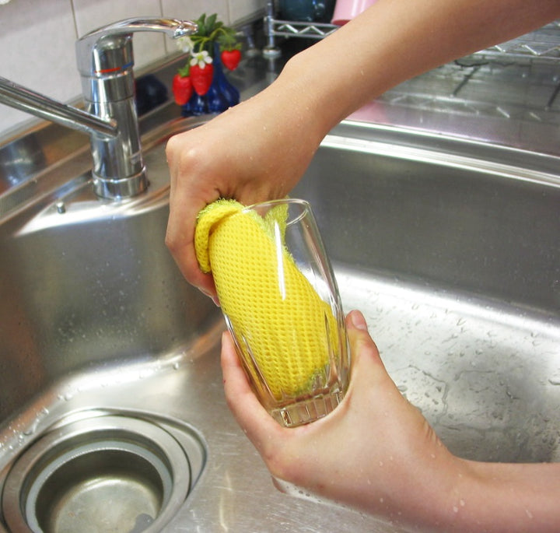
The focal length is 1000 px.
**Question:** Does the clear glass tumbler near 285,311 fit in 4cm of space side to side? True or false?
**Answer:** false

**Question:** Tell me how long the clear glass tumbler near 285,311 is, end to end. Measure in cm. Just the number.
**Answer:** 14.0

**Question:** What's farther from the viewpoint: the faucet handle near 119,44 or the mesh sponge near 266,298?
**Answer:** faucet handle

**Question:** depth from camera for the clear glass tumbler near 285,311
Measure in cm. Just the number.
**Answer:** 60.7

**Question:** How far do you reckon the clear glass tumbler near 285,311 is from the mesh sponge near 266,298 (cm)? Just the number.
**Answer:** 1.4

